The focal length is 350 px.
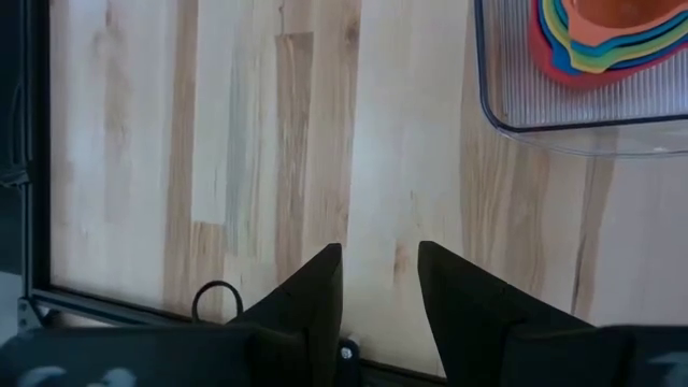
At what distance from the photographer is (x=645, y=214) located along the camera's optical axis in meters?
0.239

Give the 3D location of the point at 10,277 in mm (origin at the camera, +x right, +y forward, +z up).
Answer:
(-434, 445, -104)

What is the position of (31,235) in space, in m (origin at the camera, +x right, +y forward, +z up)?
(-0.394, 0.430, -0.048)

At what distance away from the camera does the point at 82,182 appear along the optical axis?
0.420 m

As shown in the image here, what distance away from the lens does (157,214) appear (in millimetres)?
383

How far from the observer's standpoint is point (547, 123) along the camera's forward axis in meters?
0.256

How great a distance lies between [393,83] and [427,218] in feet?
0.383

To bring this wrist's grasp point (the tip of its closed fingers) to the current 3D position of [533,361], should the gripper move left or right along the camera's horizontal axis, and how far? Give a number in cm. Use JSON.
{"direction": "right", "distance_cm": 1.7}

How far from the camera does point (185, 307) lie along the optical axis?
0.378 m

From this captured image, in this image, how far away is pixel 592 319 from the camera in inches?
9.96

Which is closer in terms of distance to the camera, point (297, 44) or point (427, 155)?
point (427, 155)

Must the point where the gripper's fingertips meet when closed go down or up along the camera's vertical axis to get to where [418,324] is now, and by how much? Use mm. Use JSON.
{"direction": "down", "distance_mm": 89}

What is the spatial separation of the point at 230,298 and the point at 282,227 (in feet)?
0.321

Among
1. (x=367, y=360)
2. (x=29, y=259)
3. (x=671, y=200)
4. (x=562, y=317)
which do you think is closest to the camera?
(x=562, y=317)

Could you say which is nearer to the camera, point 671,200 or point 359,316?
point 671,200

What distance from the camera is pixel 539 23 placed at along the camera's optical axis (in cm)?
20.1

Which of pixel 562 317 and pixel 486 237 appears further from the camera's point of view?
pixel 486 237

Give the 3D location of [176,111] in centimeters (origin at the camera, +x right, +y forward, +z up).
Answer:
(-18.1, 36.8, 9.1)

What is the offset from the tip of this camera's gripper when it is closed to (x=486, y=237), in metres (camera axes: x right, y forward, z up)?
(0.100, 0.164, -0.012)

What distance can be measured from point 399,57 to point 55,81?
1.403 feet

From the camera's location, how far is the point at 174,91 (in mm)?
367

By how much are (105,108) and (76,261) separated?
0.640ft

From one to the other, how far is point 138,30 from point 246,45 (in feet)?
0.475

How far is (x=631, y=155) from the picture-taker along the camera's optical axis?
24.0cm

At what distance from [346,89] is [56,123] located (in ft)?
1.254

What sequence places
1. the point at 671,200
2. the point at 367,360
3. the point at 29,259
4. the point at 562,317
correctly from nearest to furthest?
the point at 562,317
the point at 671,200
the point at 367,360
the point at 29,259

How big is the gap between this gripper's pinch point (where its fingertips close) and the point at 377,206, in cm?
19.3
